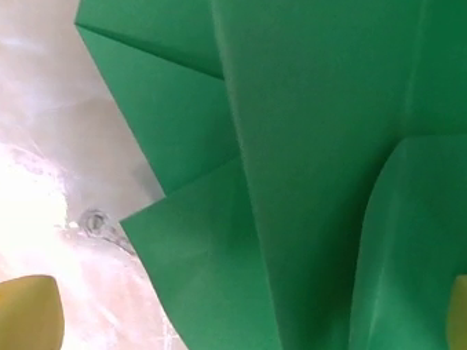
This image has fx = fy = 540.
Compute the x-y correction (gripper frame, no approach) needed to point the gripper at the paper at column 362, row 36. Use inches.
The alignment correction needed for the paper at column 362, row 36 in the gripper's frame is 0.7 inches to the right and 1.7 inches up.
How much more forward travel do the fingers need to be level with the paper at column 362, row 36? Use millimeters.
15 millimeters forward.
